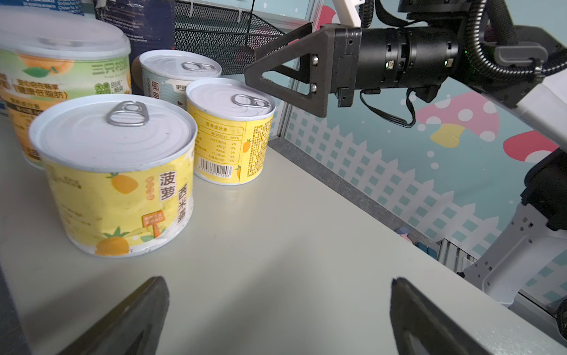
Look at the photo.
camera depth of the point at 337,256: 6.9in
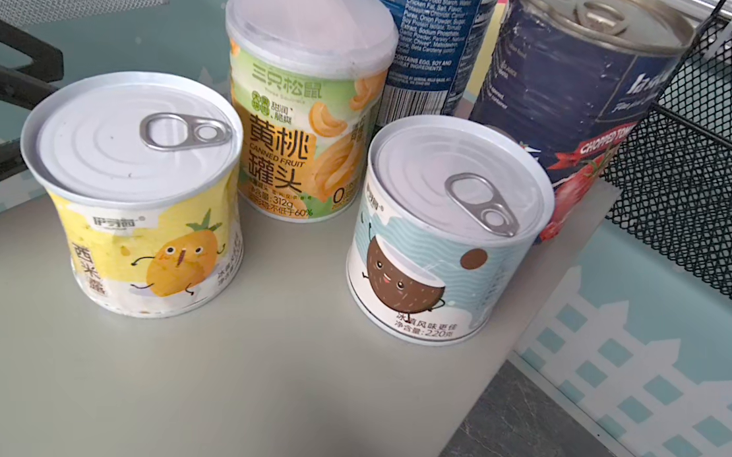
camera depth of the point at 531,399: 23.5in
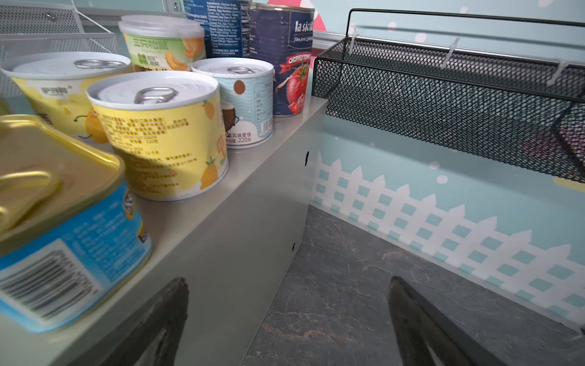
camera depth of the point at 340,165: 23.0in
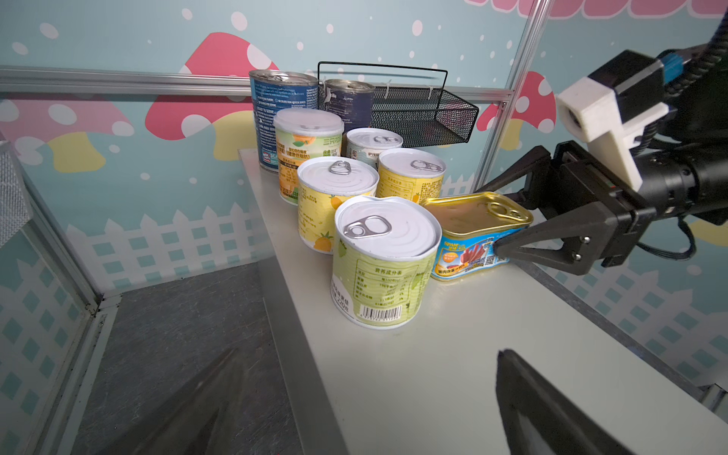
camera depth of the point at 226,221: 25.8in
